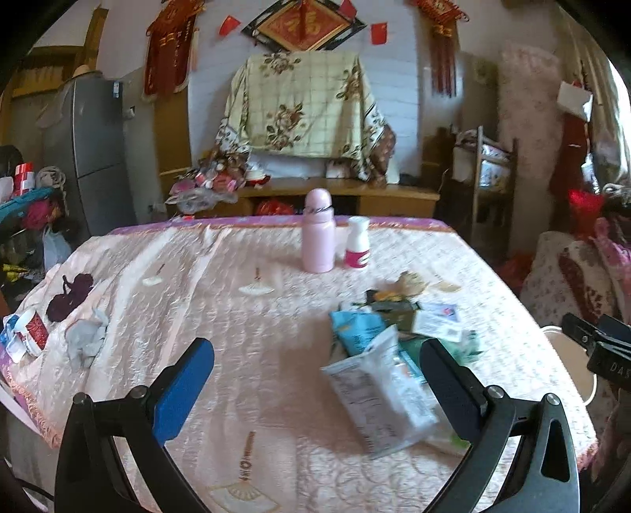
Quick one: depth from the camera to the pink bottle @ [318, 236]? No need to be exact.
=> 46cm
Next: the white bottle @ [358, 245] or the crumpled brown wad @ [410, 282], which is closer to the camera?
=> the crumpled brown wad
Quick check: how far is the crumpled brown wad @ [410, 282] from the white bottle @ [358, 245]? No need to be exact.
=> 13cm
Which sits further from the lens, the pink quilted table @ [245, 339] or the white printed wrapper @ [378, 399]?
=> the pink quilted table
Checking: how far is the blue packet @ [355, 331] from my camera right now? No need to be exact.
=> 27cm
